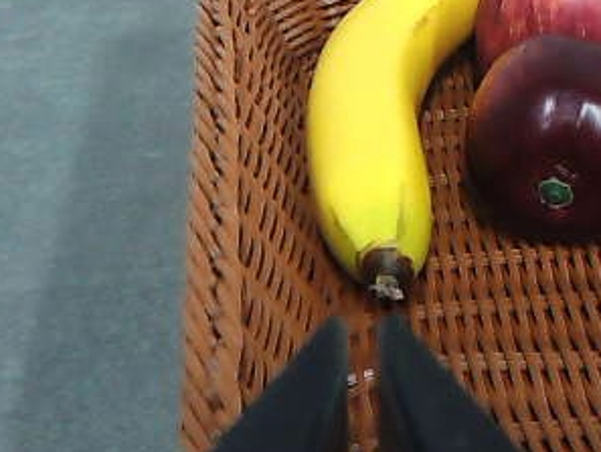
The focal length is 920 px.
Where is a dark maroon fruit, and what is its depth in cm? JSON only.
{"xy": [571, 126], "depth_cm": 27.0}
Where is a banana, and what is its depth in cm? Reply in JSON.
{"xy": [381, 55], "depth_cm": 32.3}
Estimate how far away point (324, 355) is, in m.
0.109
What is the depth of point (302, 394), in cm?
9.8
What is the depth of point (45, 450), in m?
0.249
